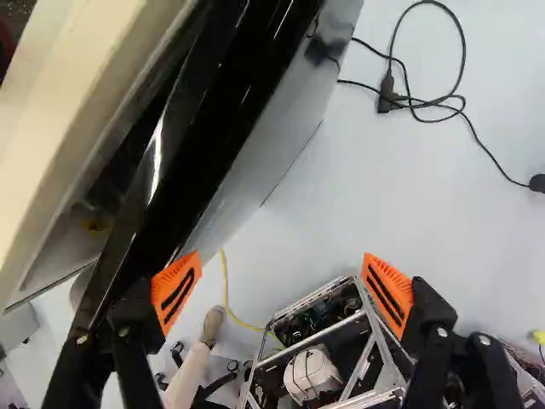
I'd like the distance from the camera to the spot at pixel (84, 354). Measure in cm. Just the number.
9.2
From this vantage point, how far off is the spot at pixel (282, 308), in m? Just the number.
1.088
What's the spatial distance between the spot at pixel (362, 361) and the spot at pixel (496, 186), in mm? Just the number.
873
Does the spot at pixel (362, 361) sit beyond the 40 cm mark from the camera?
Yep
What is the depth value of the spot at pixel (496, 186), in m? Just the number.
0.808
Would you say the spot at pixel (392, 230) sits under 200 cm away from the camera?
Yep
